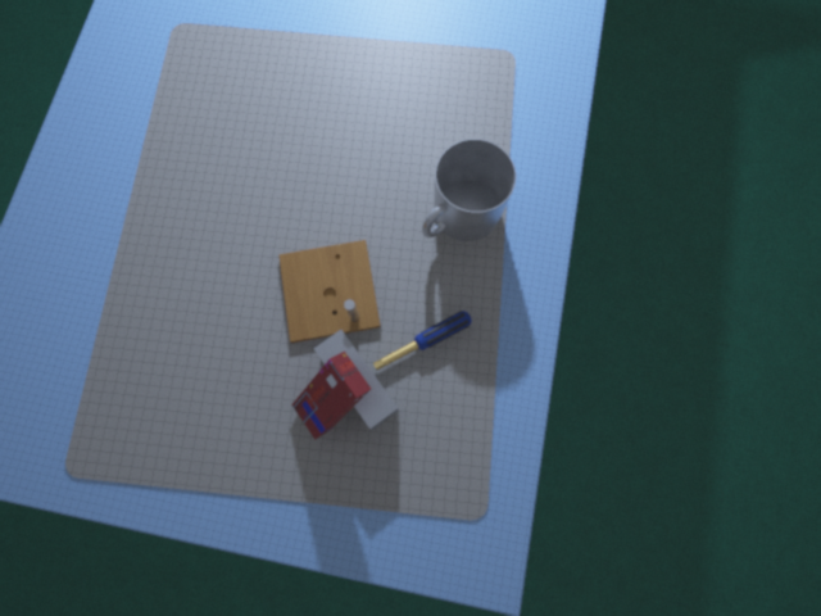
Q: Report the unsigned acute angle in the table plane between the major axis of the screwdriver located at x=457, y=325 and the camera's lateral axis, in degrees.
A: ~28°
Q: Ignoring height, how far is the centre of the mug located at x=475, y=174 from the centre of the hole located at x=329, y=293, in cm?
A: ~18.7 cm
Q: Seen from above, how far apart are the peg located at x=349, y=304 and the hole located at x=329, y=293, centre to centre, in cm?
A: ~4.0 cm
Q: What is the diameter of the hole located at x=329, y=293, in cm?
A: ~1.4 cm
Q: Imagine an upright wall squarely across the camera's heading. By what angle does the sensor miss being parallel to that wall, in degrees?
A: ~76°
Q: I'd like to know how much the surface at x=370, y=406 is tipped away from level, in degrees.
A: ~0°
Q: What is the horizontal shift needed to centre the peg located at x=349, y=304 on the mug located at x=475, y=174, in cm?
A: ~18.2 cm
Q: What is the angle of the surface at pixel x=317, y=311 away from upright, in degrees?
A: ~90°
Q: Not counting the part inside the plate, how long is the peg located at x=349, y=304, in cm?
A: ~5.6 cm
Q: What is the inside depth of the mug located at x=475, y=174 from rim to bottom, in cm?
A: ~8.5 cm
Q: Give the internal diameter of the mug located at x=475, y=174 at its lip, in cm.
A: ~8.0 cm
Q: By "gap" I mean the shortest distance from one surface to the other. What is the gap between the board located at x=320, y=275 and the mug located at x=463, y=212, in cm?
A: ~6.8 cm
